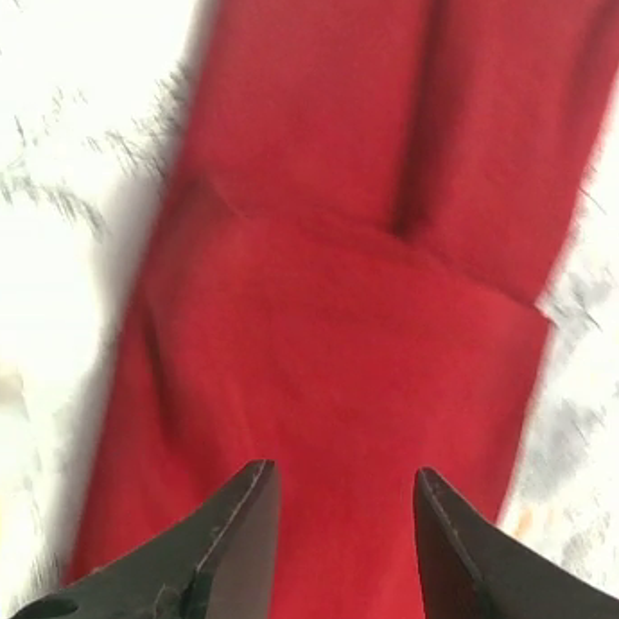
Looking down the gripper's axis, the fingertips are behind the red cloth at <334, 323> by 9.1 centimeters.
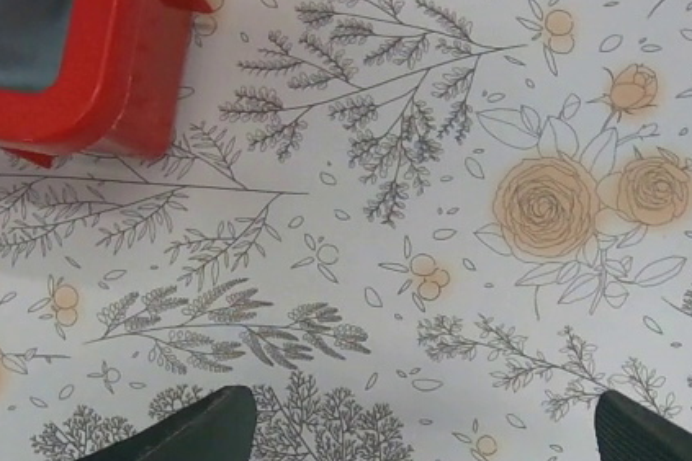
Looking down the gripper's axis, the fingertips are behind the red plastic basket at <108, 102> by 7.9 centimeters.
